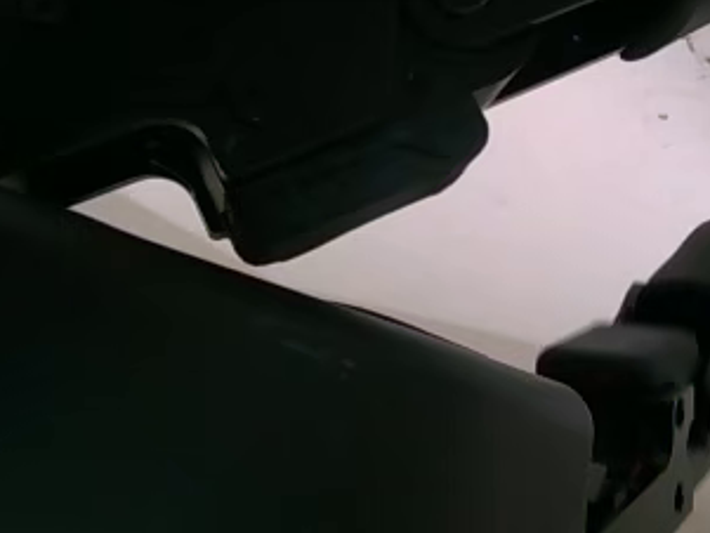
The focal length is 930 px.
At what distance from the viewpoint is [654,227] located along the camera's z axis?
15.60 inches

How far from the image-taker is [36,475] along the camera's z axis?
0.058 metres

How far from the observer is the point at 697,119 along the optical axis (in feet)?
0.948

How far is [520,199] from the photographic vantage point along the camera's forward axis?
42.4cm

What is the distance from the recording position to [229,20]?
82 millimetres

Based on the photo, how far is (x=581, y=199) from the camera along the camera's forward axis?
396mm

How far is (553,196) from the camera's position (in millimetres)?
405

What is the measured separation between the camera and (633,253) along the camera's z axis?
44.1 centimetres

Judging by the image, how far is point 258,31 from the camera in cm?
8.2
